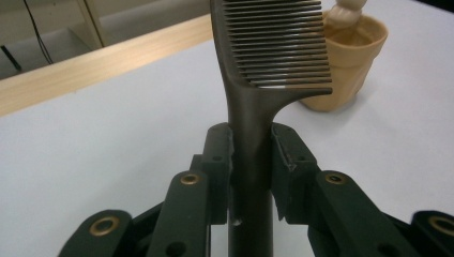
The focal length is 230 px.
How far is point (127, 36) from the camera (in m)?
1.499
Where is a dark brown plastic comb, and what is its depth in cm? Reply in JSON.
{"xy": [269, 31], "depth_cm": 9.0}
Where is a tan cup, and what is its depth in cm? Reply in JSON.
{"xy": [354, 39], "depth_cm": 23.3}
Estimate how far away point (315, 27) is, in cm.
9.1
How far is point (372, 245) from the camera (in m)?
0.046
